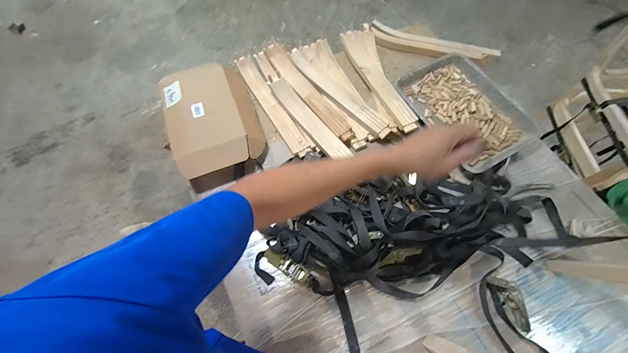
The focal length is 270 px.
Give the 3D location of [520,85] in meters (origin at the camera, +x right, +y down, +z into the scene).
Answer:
(1.453, -0.642, 1.868)

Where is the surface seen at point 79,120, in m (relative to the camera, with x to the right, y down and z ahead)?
(-1.477, -0.355, 1.667)

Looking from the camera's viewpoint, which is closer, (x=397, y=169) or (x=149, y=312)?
(x=149, y=312)

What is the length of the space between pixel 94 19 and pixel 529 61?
334.7 centimetres

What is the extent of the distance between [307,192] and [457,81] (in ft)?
2.575

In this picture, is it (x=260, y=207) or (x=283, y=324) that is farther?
(x=283, y=324)

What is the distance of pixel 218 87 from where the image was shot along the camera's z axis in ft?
2.585

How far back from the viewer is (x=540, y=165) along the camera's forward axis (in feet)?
2.576

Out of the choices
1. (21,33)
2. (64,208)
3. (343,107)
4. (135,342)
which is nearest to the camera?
(135,342)

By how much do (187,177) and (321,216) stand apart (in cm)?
36.2

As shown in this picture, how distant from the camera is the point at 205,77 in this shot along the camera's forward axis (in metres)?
0.818

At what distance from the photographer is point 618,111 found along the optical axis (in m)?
1.062

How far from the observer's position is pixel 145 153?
1642mm

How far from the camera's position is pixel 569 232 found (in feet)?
2.286

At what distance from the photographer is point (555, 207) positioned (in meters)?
0.724

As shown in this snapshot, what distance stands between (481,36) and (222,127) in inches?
89.75

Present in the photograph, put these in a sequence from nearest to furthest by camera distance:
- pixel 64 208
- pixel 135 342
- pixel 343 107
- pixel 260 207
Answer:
pixel 135 342, pixel 260 207, pixel 343 107, pixel 64 208

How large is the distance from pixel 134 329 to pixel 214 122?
2.098 ft

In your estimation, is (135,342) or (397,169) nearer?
(135,342)

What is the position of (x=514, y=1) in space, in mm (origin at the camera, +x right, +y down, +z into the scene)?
(1544, -1352, 2045)

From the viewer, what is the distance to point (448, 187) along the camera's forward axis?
749mm

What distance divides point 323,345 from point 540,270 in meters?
0.565

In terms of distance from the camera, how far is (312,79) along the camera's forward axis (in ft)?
2.807
